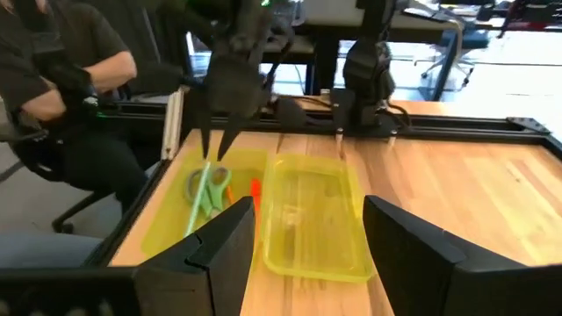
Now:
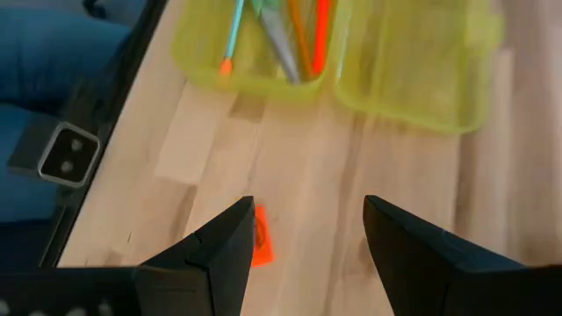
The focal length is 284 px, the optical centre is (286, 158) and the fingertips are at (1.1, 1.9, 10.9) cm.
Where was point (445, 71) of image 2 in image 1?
[345, 237]
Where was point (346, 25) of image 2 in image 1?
[269, 215]
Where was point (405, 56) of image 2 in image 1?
[315, 231]
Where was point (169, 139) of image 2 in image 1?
out of view
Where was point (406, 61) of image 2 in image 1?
[317, 234]
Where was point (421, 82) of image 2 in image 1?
[331, 248]
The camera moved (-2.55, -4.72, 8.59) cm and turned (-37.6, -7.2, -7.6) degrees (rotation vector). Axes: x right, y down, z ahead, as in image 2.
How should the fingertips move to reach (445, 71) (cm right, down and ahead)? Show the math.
Match in image 1: (345, 237)
Lens distortion: small
Without the rotation = (345, 237) rotated by (37.6, 7.2, 7.6) degrees = (388, 53)
Disparity in x = 388 − 445 = -57 px
Pixels from centre = 388 − 286 = 102 px
Depth = (focal length × move right − pixels from centre × move ahead) ÷ disparity = (284 × (-2.55) − 102 × 8.59) ÷ (-57) = (-724.2 − 876.18) ÷ (-57) = -1600.38 ÷ (-57) = 28.1 cm
Right of the camera ≈ 15.9 cm
Down from the camera ≈ -8.7 cm
Offset = (right, down, depth) − fingertips = (15.9, -8.7, 28.1) − (1.1, 1.9, 10.9) = (14.8, -10.6, 17.2) cm
Between the fingers? no
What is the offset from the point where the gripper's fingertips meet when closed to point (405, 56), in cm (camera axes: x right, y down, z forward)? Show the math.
Match in image 1: (315, 231)
Lens distortion: small
Without the rotation = (315, 231) rotated by (37.6, 7.2, 7.6) degrees = (358, 43)
Disparity in x = 358 − 405 = -47 px
Pixels from centre = 358 − 286 = 72 px
Depth = (focal length × move right − pixels from centre × move ahead) ÷ disparity = (284 × (-2.55) − 72 × 8.59) ÷ (-47) = (-724.2 − 618.48) ÷ (-47) = -1342.68 ÷ (-47) = 28.6 cm
Right of the camera = (x − centre x) × depth ÷ focal length = (405 − 286) × 28.6 ÷ 284 = 12.0 cm
Down from the camera = (y − centre y) × depth ÷ focal length = (56 − 158) × 28.6 ÷ 284 = -10.3 cm
Offset = (right, down, depth) − fingertips = (12.0, -10.3, 28.6) − (1.1, 1.9, 10.9) = (10.9, -12.2, 17.7) cm
Between the fingers? no
